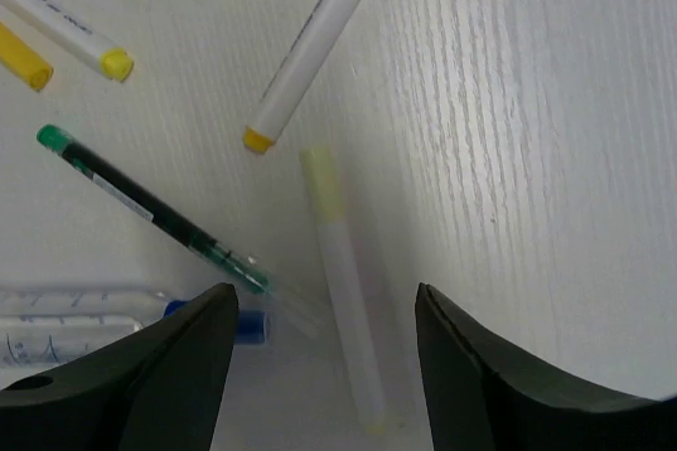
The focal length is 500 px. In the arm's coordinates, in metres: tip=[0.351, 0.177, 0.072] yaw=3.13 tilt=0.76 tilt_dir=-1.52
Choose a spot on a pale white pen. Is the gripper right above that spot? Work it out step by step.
Pale white pen: at (343, 279)
Spot straight below the gripper: (338, 264)
Offset right in the picture ≈ 0.001 m
Offset up in the picture ≈ -0.006 m
Picture right, in the arm's axes = (cos(yaw), sin(yaw)) = (cos(3.13), sin(3.13)) = (-1.000, 0.012)
Picture up, in the arm's axes = (-sin(yaw), cos(yaw)) = (-0.012, -1.000)
Move = offset right × picture right + offset up × picture up = 0.001 × (-1.000, 0.012) + (-0.006) × (-0.012, -1.000) = (-0.001, 0.006) m
New position = tip + move = (0.351, 0.177) + (-0.001, 0.006) = (0.350, 0.183) m
Distance to move = √((-0.001)² + 0.006²) = 0.006 m
Lined up (within 0.02 m)? 0.006 < 0.02, so yes
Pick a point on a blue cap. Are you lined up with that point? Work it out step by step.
Blue cap: at (252, 328)
Spot straight below the gripper: (338, 264)
Offset right in the picture ≈ -0.034 m
Offset up in the picture ≈ -0.023 m
Picture right, in the arm's axes = (cos(yaw), sin(yaw)) = (cos(3.13), sin(3.13)) = (-1.000, 0.012)
Picture up, in the arm's axes = (-sin(yaw), cos(yaw)) = (-0.012, -1.000)
Move = offset right × picture right + offset up × picture up = -0.034 × (-1.000, 0.012) + (-0.023) × (-0.012, -1.000) = (0.034, 0.023) m
New position = tip + move = (0.351, 0.177) + (0.034, 0.023) = (0.385, 0.200) m
Distance to move = √(0.034² + 0.023²) = 0.041 m
Lined up (within 0.02 m)? 0.041 ≥ 0.02, so no
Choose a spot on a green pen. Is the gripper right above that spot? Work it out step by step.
Green pen: at (150, 211)
Spot straight below the gripper: (338, 264)
Offset right in the picture ≈ -0.077 m
Offset up in the picture ≈ 0.022 m
Picture right, in the arm's axes = (cos(yaw), sin(yaw)) = (cos(3.13), sin(3.13)) = (-1.000, 0.012)
Picture up, in the arm's axes = (-sin(yaw), cos(yaw)) = (-0.012, -1.000)
Move = offset right × picture right + offset up × picture up = -0.077 × (-1.000, 0.012) + 0.022 × (-0.012, -1.000) = (0.077, -0.023) m
New position = tip + move = (0.351, 0.177) + (0.077, -0.023) = (0.428, 0.154) m
Distance to move = √(0.077² + (-0.023)²) = 0.080 m
Lined up (within 0.02 m)? 0.080 ≥ 0.02, so no
